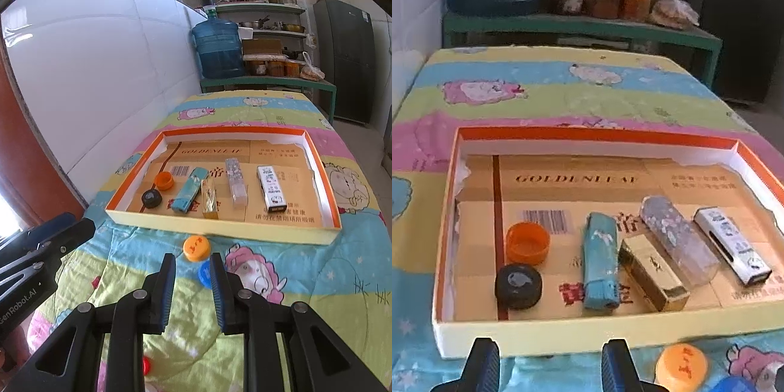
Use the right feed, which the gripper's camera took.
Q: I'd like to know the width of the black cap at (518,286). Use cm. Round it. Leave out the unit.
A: 3
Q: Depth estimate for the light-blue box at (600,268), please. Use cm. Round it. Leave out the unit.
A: 27
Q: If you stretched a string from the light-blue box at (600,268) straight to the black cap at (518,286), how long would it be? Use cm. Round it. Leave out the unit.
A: 6
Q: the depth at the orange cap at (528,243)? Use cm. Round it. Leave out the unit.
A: 29
